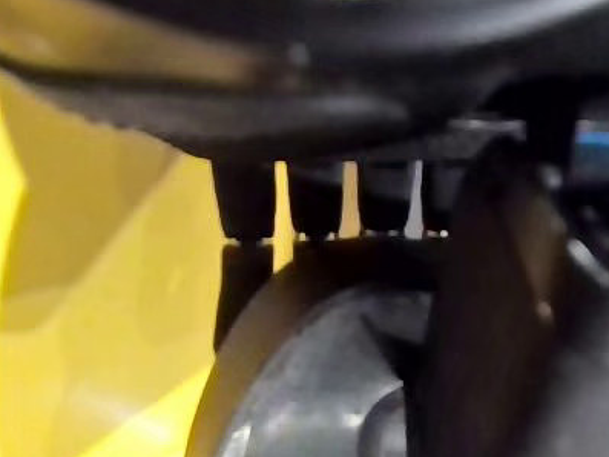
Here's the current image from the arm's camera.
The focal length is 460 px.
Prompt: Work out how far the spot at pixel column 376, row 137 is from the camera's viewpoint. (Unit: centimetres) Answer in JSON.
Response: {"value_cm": 6.4}

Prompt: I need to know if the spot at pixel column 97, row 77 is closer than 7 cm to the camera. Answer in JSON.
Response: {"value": true}

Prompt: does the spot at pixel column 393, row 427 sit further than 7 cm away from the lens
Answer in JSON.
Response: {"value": true}

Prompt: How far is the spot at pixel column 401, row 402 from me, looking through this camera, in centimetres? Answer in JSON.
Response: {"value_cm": 8.7}

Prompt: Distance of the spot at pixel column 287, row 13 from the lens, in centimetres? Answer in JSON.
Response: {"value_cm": 4.5}

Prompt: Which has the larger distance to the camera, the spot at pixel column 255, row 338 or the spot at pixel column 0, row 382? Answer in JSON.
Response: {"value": "spot at pixel column 0, row 382"}

